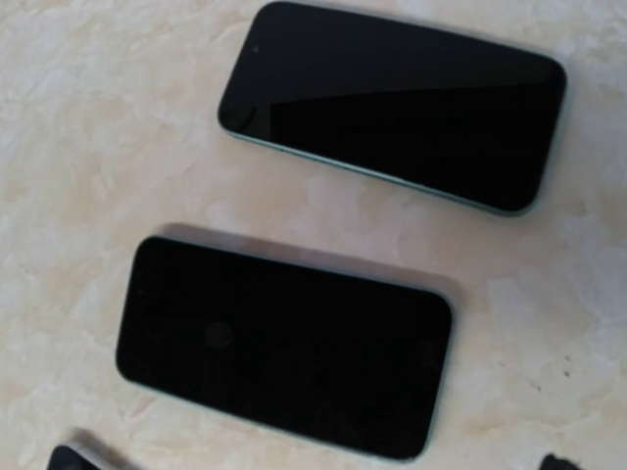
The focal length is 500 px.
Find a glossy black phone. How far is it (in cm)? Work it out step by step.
Position in the image: (325, 356)
Edges: (265, 424), (298, 265)
Apparent size = sqrt((298 - 265)^2 + (424 - 265)^2) = 162 px
Actual size ≈ 6.9 cm
Depth = focal length * actual size / apparent size = 500 * 6.9 / 162 = 21.3 cm
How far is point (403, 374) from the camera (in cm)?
19.0
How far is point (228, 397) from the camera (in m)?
0.208
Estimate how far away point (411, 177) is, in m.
0.202
